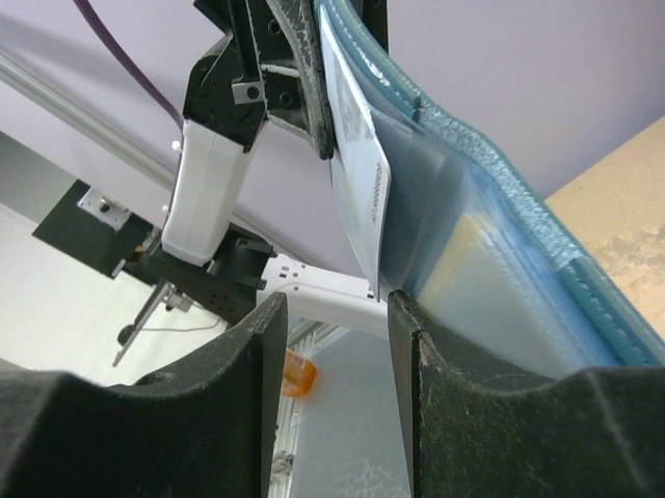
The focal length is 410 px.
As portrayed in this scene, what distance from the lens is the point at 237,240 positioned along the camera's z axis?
49.0 centimetres

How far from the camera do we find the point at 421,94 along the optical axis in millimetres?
84

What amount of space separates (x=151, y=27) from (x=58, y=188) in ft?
9.253

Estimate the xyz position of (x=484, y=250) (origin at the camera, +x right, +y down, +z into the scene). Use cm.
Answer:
(2.8, -0.1, 7.9)

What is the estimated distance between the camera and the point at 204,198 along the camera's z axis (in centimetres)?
37.7

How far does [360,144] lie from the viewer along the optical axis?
0.342 feet

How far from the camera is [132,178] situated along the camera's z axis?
2.991 ft

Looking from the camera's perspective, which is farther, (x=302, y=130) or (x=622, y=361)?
(x=302, y=130)

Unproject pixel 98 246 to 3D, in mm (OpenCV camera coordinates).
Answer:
(-668, -23, 1120)

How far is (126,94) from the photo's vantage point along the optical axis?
636 mm

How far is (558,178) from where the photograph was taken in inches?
25.81

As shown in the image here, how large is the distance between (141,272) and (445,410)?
10.596 ft

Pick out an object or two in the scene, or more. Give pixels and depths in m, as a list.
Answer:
- card holder [488, 228]: 0.077 m
- pale credit card [353, 156]: 0.113 m

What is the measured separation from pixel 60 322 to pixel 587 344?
121.10 inches

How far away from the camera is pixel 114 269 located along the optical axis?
1146mm

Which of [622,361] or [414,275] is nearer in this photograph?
[622,361]

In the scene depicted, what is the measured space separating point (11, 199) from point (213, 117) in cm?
313.8

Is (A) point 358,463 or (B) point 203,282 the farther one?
(A) point 358,463
